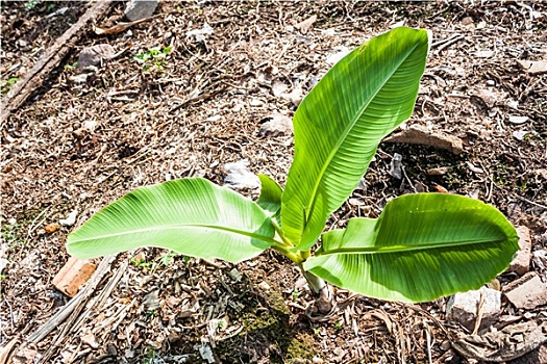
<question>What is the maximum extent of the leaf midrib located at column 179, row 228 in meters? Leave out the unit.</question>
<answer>0.46</answer>
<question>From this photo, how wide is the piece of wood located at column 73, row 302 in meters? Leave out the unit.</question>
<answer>0.03</answer>
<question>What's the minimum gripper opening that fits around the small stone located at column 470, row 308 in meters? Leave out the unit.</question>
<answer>0.13</answer>
